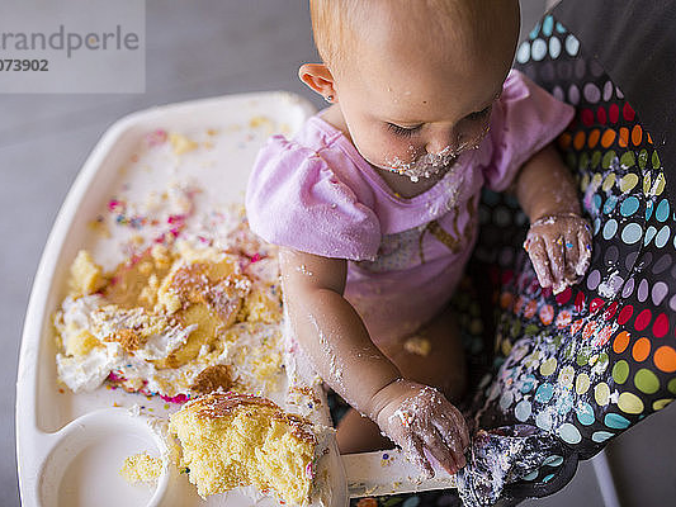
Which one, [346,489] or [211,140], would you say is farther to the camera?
[211,140]

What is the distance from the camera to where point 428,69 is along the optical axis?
0.49m

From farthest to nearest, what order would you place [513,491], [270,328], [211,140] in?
1. [211,140]
2. [270,328]
3. [513,491]

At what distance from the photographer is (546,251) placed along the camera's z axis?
657 mm

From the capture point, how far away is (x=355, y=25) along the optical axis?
50 centimetres

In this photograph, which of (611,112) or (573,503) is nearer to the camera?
(611,112)

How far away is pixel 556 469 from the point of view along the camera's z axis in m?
0.55

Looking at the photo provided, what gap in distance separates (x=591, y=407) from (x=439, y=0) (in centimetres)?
30

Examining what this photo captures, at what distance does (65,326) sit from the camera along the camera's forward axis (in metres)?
0.69

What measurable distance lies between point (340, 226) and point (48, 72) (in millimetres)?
1080

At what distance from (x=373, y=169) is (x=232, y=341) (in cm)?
20

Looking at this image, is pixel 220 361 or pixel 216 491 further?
pixel 220 361

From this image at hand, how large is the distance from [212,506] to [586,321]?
0.33 m

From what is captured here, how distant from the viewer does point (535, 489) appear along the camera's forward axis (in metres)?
0.57

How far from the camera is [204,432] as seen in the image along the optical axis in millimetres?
535

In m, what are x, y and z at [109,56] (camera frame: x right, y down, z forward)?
(-0.47, -0.41, 1.49)

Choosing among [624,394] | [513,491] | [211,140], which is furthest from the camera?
[211,140]

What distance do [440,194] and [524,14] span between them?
0.92 meters

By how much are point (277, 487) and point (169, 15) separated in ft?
4.17

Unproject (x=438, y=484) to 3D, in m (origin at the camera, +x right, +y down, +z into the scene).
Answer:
(0.08, 0.18, 0.57)

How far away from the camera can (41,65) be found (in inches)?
57.8

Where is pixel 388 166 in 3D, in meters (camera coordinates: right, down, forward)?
(0.04, -0.07, 0.59)

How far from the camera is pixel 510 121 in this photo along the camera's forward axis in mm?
701
